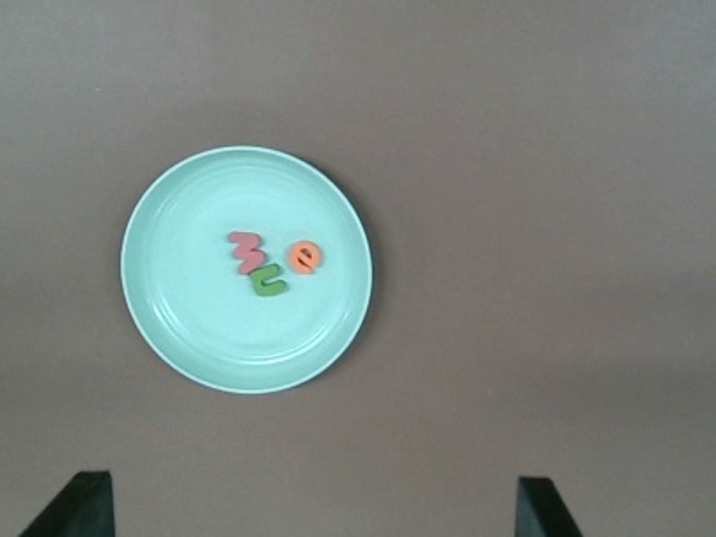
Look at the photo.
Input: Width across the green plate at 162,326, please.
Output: About 7.9 inches.
